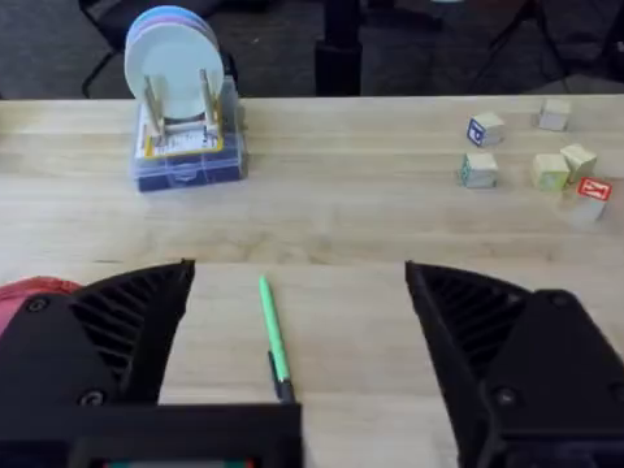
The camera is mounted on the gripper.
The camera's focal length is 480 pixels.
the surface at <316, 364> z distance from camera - 16.6 in
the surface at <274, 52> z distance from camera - 101.0 in
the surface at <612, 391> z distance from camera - 4.2 in
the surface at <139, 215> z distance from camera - 21.6 in
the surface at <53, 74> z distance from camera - 102.7 in
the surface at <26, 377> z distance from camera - 4.3 in
